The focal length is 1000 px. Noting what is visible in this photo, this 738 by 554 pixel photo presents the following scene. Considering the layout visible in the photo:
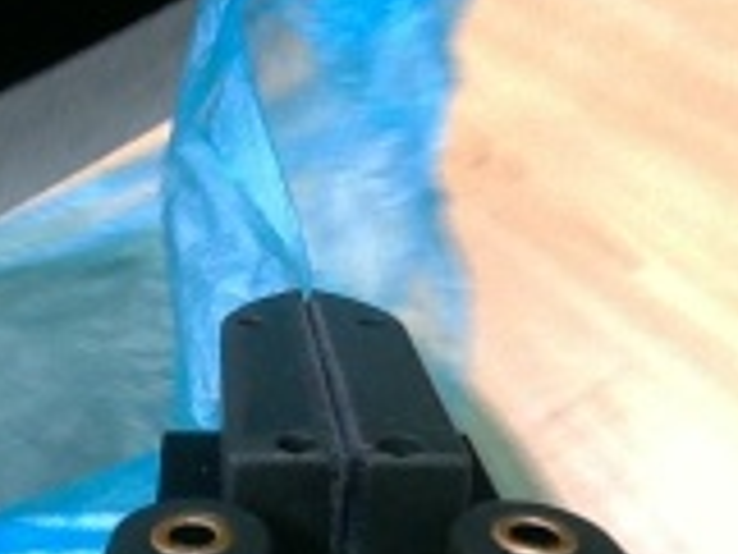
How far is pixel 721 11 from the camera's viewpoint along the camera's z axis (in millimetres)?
522

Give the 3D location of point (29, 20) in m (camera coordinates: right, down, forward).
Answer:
(-0.429, -0.326, 1.227)

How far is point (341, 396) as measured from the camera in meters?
0.092

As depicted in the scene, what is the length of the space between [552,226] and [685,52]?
0.124 meters

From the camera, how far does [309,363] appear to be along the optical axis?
0.101m

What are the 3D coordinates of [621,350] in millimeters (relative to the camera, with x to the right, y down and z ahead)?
(94, 29, 402)

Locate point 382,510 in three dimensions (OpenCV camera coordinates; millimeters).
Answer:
(1, 19, 81)

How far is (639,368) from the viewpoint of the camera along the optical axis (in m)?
0.395

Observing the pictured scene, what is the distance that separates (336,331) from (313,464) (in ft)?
0.110

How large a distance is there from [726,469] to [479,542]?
1.030ft

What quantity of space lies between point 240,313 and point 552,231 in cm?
33.7

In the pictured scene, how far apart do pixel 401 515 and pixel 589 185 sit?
1.292 ft

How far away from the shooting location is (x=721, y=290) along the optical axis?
41.4 centimetres

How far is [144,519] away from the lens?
0.073m

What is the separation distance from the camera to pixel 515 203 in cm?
46.0

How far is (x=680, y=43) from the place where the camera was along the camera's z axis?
1.679ft

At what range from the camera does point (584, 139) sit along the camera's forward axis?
479mm

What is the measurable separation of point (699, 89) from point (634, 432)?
0.617 ft
